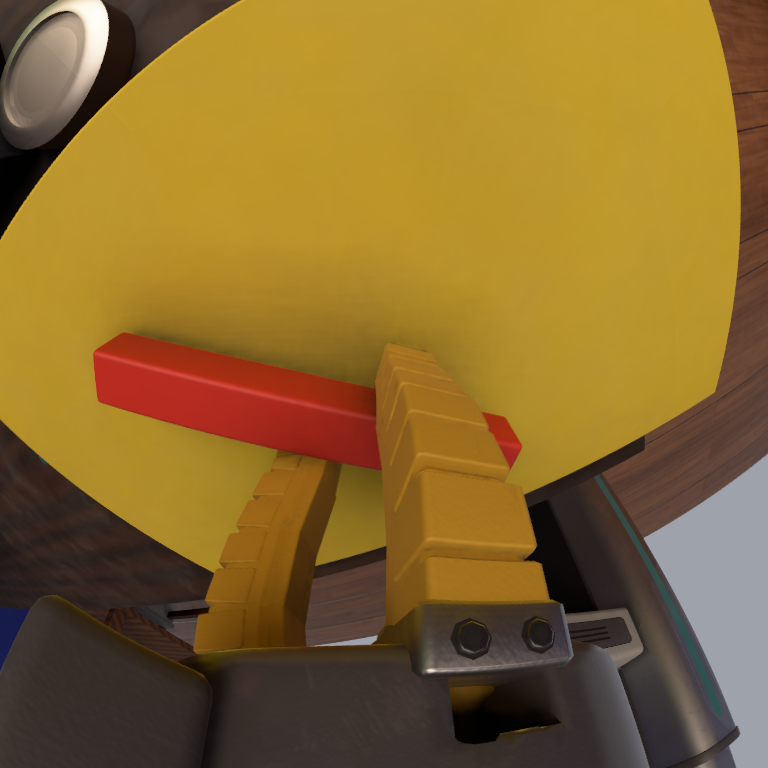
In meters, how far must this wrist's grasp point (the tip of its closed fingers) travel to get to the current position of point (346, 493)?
0.087

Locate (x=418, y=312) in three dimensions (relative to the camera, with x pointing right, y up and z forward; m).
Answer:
(0.013, 0.028, 0.143)

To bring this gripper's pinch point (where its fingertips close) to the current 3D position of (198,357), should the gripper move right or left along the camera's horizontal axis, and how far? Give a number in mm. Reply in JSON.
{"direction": "left", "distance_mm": 64}

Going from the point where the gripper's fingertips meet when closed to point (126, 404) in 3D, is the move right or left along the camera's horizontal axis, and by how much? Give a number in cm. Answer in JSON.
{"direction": "left", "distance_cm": 9.2}

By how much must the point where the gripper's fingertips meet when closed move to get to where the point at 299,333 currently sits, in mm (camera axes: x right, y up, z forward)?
(-32, 41, 3)

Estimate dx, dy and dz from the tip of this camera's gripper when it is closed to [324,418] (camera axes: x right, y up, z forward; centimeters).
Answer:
(-1.8, 1.0, -2.2)

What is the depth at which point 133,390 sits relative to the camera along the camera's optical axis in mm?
110

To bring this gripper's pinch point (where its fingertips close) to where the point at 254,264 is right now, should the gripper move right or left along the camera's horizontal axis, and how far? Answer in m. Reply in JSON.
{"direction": "left", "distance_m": 0.045}

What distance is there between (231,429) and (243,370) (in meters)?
0.021

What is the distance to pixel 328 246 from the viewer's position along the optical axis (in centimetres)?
12.2

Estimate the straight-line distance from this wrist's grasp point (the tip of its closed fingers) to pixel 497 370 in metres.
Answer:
0.066

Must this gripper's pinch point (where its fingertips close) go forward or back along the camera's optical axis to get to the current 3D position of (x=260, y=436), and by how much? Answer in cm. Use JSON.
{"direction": "back", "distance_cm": 1.9}

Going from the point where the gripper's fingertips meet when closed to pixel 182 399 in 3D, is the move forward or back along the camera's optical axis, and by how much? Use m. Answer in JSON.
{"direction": "back", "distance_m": 0.027}

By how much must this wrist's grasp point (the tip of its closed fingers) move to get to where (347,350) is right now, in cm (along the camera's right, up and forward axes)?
(-1.4, 3.4, 1.1)

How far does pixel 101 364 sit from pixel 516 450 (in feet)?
0.500

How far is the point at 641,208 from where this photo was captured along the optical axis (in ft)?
0.394

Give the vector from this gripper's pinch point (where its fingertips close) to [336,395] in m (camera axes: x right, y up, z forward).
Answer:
(-0.015, 0.017, -0.015)

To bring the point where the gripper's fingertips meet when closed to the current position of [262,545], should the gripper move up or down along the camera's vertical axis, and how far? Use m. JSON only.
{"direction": "down", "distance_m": 0.025}

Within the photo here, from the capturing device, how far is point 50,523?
0.277 m
